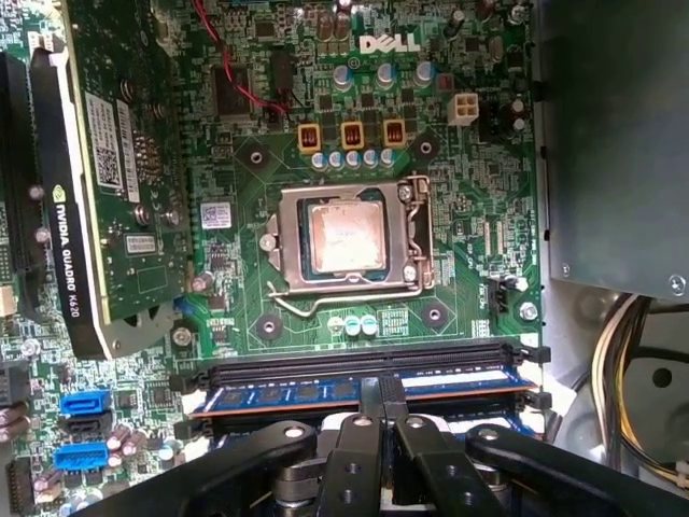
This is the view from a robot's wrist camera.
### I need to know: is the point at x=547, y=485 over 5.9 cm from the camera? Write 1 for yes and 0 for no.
1

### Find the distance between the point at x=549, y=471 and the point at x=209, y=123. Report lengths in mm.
~176 mm

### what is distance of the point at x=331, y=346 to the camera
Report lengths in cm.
~19.2 cm

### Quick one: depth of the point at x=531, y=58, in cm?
~18.9 cm

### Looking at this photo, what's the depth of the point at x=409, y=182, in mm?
~187 mm

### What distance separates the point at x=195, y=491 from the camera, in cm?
~8.3 cm

